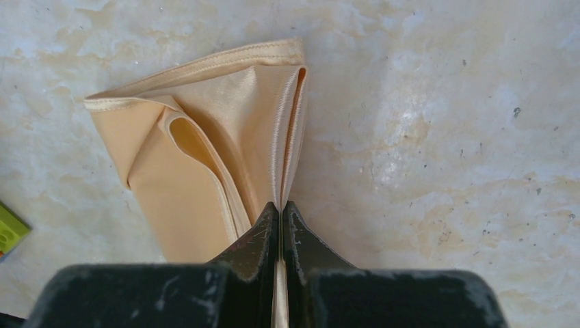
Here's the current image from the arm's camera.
Which is further into the scene, the point at column 178, row 258 or the point at column 196, row 21? -> The point at column 178, row 258 lies farther out.
I need the actual distance from the point at column 427, row 14 to the point at column 89, row 31, not the on-screen one. -> It's about 0.209 m.
camera to the point at column 427, row 14 distance pls -> It's roughly 0.163 m from the lens.
Depth of the point at column 352, row 153 from the viewer? -> Looks like 0.196 m.
I'd like the distance from the camera to the point at column 89, row 31. -> Its depth is about 0.190 m.
